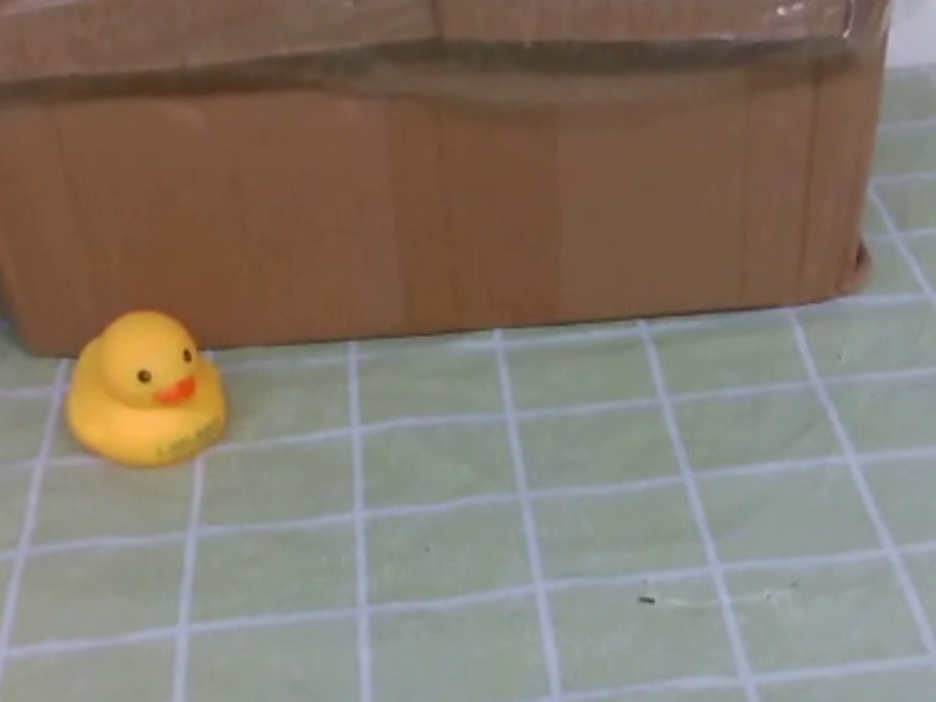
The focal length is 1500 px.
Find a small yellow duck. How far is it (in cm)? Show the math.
Position in the image: (145, 404)
Edges: (95, 339), (188, 456)
Size in the image = sqrt((188 - 95)^2 + (456 - 339)^2) = 149 px
Actual size: about 4.3 cm
Distance from the camera = focal length * actual size / size in the image = 1500 * 4.3 / 149 = 43.3 cm
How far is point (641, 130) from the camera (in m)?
0.45
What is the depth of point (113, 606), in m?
0.41
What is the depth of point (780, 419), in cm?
45.9
